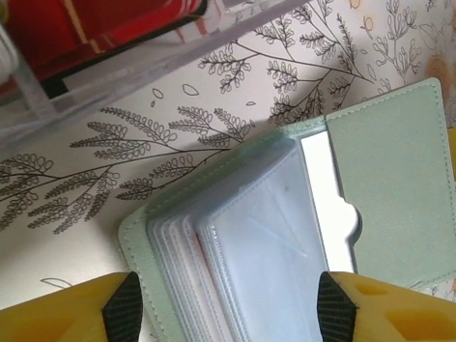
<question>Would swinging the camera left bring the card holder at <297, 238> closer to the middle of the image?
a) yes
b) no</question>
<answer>b</answer>
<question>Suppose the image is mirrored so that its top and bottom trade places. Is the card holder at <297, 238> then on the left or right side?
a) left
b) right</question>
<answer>b</answer>
